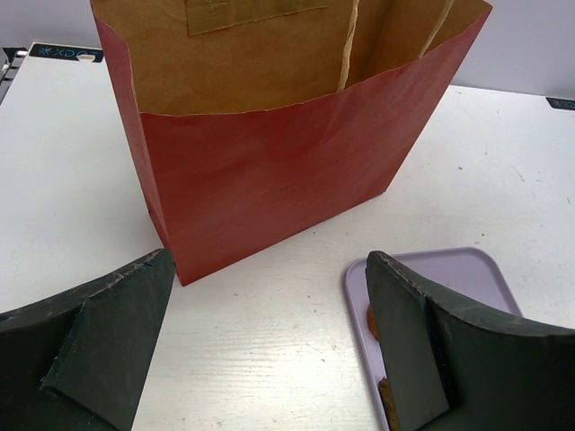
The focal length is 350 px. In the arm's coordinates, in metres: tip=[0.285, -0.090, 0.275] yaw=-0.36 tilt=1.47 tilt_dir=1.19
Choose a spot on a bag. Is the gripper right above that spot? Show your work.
Bag: pixel (270, 121)
Going straight down, the gripper lands at: (230, 372)
Gap right in the picture ≈ 0.003 m
Gap up in the picture ≈ 0.112 m
Picture right, in the arm's axes = (cos(yaw), sin(yaw)) = (cos(-0.36), sin(-0.36)) = (0.936, -0.352)
Picture up, in the arm's axes = (-sin(yaw), cos(yaw)) = (0.352, 0.936)
Move = gap right × picture right + gap up × picture up = 0.003 × (0.936, -0.352) + 0.112 × (0.352, 0.936) = (0.042, 0.104) m
Target = tip + move = (0.285, -0.090) + (0.042, 0.104) = (0.327, 0.014) m
Length of the move = √(0.042² + 0.104²) = 0.112 m
Lined up (within 0.02 m)? 0.112 ≥ 0.02, so no
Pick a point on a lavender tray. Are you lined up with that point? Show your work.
Lavender tray: pixel (468, 271)
Going straight down, the gripper lands at: (230, 372)
Gap right in the picture ≈ 0.308 m
Gap up in the picture ≈ 0.136 m
Picture right, in the arm's axes = (cos(yaw), sin(yaw)) = (cos(-0.36), sin(-0.36)) = (0.936, -0.352)
Picture up, in the arm's axes = (-sin(yaw), cos(yaw)) = (0.352, 0.936)
Move = gap right × picture right + gap up × picture up = 0.308 × (0.936, -0.352) + 0.136 × (0.352, 0.936) = (0.336, 0.019) m
Target = tip + move = (0.285, -0.090) + (0.336, 0.019) = (0.621, -0.071) m
Length of the move = √(0.336² + 0.019²) = 0.337 m
Lined up (within 0.02 m)? 0.337 ≥ 0.02, so no
